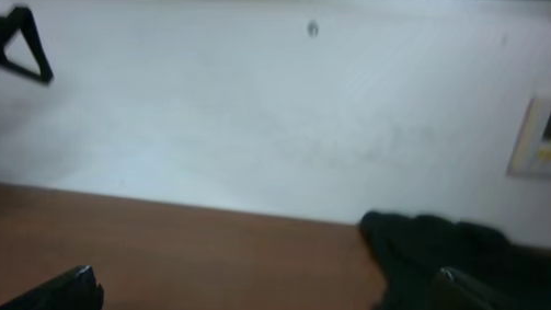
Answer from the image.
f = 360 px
### The surface at column 107, row 277 and the surface at column 311, row 157: how much farther off is the second one?
a) 14.0 cm b) 7.6 cm
a

### i need the depth for the surface at column 178, row 108
a) 116.3 cm b) 32.8 cm c) 17.4 cm d) 61.8 cm
d

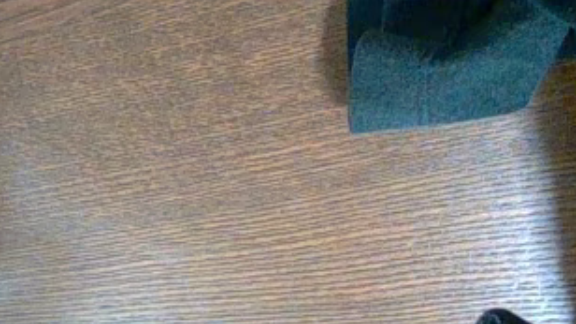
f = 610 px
### The surface at column 427, row 92 and the surface at column 449, row 182: how much farther off is the second one?
a) 3.4 cm b) 1.9 cm c) 6.0 cm d) 1.1 cm
a

### i need the depth for the surface at column 373, row 75
a) 169.5 cm b) 38.1 cm c) 80.4 cm d) 18.1 cm
d

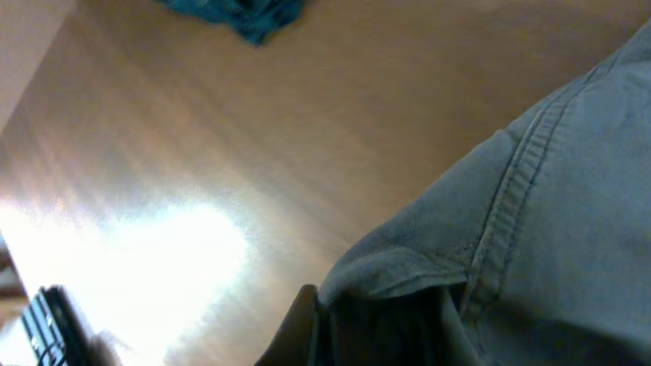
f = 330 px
### i need the depth for the surface at column 90, row 302
a) 62.5 cm b) 42.9 cm
b

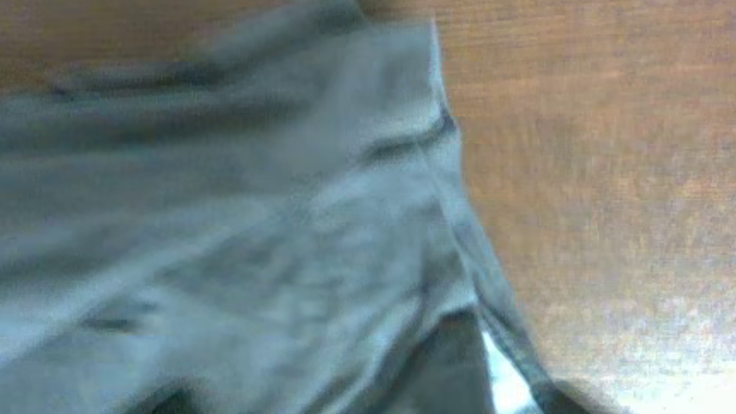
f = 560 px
### i need the depth for the surface at column 28, row 377
a) 23.2 cm b) 10.7 cm
a

